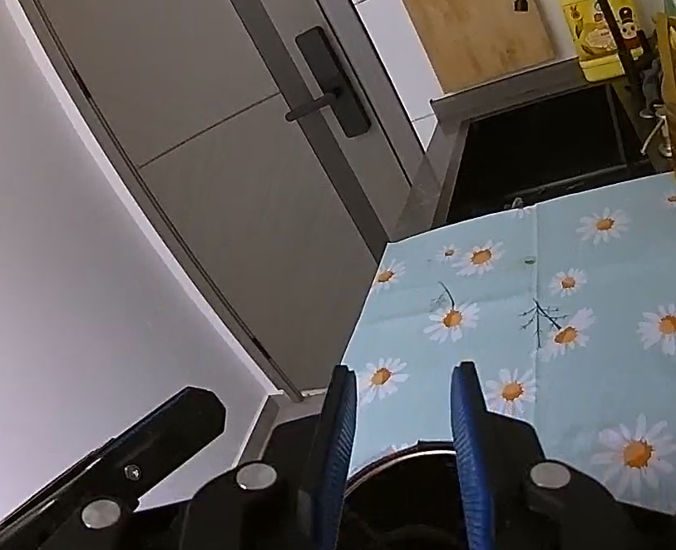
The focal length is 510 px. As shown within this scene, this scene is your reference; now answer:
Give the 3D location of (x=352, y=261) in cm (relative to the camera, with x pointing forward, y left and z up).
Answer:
(147.9, -4.1, 3.8)

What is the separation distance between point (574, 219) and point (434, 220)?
0.219m

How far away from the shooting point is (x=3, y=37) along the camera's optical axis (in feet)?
3.977

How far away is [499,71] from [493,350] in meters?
0.724

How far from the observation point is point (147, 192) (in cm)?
154.9

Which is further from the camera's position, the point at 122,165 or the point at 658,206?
the point at 122,165

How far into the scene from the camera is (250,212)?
1478 mm

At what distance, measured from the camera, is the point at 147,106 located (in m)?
1.345

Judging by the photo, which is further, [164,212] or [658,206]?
[164,212]

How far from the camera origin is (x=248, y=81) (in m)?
1.210

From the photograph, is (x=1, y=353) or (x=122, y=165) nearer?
(x=1, y=353)

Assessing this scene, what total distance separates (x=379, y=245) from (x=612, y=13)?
874 millimetres

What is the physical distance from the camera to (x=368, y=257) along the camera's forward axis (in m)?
1.450

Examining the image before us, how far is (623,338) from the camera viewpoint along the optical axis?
39.7 cm

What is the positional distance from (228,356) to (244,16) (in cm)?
121.5

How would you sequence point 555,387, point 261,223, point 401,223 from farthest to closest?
point 261,223 → point 401,223 → point 555,387

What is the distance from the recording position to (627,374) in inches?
14.43

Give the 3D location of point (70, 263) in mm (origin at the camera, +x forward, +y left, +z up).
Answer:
(1390, 810, 28)

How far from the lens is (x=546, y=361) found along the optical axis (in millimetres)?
428

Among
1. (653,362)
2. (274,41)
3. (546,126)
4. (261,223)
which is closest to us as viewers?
(653,362)

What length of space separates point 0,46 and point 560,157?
5.240ft

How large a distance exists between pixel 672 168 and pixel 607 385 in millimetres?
350

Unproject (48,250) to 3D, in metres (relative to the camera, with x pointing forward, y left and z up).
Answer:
(1.336, 0.859, 0.064)
